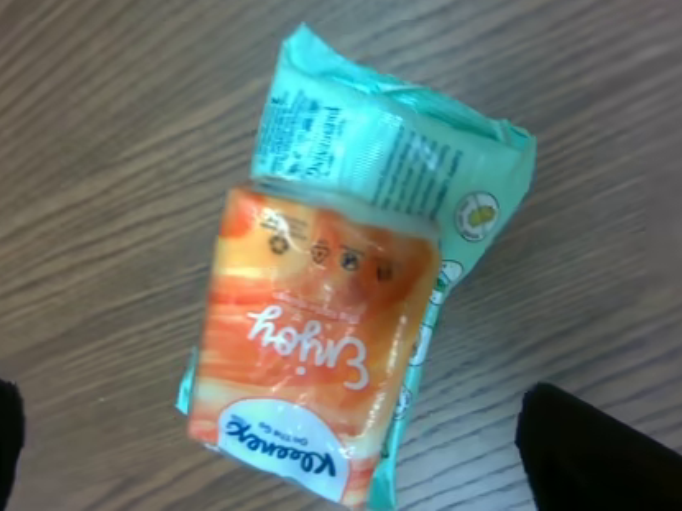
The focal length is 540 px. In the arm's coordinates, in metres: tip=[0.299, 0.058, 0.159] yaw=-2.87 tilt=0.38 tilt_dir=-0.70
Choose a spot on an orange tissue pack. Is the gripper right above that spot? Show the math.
Orange tissue pack: pixel (327, 263)
Where the gripper would land: (306, 337)
Gap right in the image ≈ 0.005 m
Gap up in the image ≈ 0.019 m
Image right, in the arm's axes = (cos(yaw), sin(yaw)) = (cos(-2.87), sin(-2.87)) = (-0.963, -0.268)
Image up, in the arm's axes = (-sin(yaw), cos(yaw)) = (0.268, -0.963)
Move = gap right · image right + gap up · image up = 0.005 · (-0.963, -0.268) + 0.019 · (0.268, -0.963) = (0.000, -0.020) m
New position = tip + move = (0.299, 0.058) + (0.000, -0.020) = (0.299, 0.038) m
Length of the move = √(0.000² + (-0.020)²) = 0.02000 m
Lined up (within 0.02 m)? 0.02000 ≥ 0.02, so no
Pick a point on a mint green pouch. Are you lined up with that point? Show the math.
Mint green pouch: pixel (367, 138)
Where the gripper would land: (306, 337)
Gap right in the image ≈ 0.012 m
Gap up in the image ≈ 0.048 m
Image right, in the arm's axes = (cos(yaw), sin(yaw)) = (cos(-2.87), sin(-2.87)) = (-0.963, -0.268)
Image up, in the arm's axes = (-sin(yaw), cos(yaw)) = (0.268, -0.963)
Move = gap right · image right + gap up · image up = 0.012 · (-0.963, -0.268) + 0.048 · (0.268, -0.963) = (0.001, -0.049) m
New position = tip + move = (0.299, 0.058) + (0.001, -0.049) = (0.300, 0.009) m
Length of the move = √(0.001² + (-0.049)²) = 0.049 m
Lined up (within 0.02 m)? 0.049 ≥ 0.02, so no
